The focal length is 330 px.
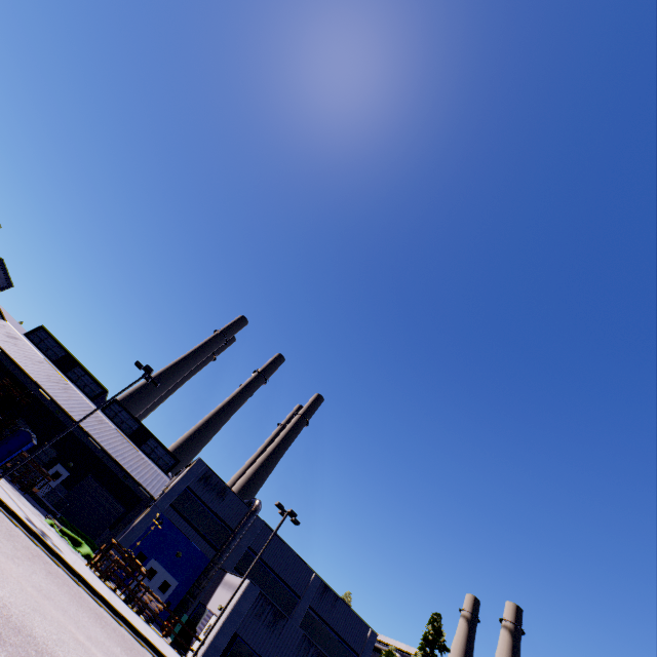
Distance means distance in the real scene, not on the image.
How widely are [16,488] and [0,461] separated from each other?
2.68 metres

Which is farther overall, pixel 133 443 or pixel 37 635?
pixel 133 443

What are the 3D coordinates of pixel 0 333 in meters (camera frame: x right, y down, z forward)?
(-30.95, 0.44, 31.00)

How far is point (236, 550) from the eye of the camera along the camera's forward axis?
97.4 ft

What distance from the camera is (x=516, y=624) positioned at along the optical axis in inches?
1905

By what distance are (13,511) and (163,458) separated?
25.1 meters

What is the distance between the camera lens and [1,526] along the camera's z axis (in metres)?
13.0

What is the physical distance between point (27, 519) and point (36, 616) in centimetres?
1118

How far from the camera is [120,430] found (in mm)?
37750

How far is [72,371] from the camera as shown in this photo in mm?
38344

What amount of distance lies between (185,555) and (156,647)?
43.2ft

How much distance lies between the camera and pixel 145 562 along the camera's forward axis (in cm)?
2639

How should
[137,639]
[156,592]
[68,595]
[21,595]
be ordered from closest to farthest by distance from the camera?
[21,595]
[68,595]
[137,639]
[156,592]

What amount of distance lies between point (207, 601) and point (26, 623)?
2333cm

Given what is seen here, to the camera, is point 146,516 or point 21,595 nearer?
point 21,595

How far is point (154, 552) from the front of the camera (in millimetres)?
26922

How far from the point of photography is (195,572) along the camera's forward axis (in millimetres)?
27703

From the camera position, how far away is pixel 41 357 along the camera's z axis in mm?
34375

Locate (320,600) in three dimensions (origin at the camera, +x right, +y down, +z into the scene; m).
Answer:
(-0.74, 26.08, 31.55)

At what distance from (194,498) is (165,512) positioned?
2.48 m

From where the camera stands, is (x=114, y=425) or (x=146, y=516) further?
(x=114, y=425)

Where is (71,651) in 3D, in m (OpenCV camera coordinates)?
(-6.49, 8.15, 8.29)

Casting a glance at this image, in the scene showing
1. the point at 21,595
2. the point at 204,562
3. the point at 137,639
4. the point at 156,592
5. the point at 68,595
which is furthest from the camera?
the point at 204,562
